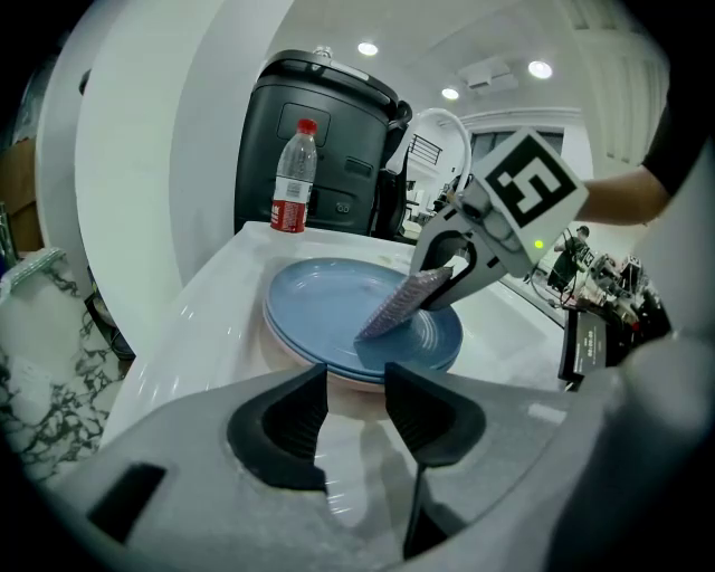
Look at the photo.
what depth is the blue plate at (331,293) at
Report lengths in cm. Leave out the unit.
24.7
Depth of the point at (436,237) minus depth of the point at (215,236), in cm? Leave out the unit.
-7.7
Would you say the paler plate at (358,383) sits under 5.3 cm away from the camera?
no
